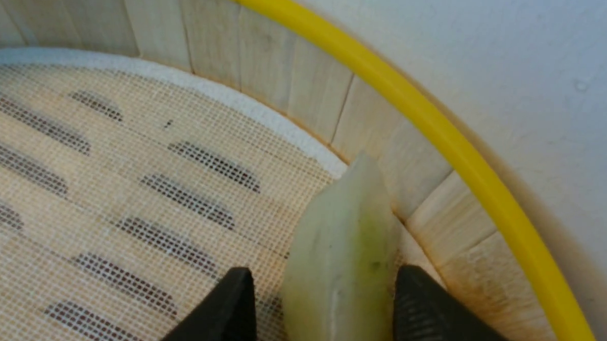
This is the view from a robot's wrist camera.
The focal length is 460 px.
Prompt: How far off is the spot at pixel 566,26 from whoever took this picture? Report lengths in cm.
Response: About 9.6 cm

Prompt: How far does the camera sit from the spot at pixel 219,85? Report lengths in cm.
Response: About 14.2 cm

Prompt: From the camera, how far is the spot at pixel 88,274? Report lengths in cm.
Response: About 11.6 cm

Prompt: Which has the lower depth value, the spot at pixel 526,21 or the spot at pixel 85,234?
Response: The spot at pixel 526,21

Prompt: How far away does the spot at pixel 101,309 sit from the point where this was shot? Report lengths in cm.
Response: About 11.2 cm

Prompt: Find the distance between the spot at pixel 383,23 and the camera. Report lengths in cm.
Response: About 11.9 cm

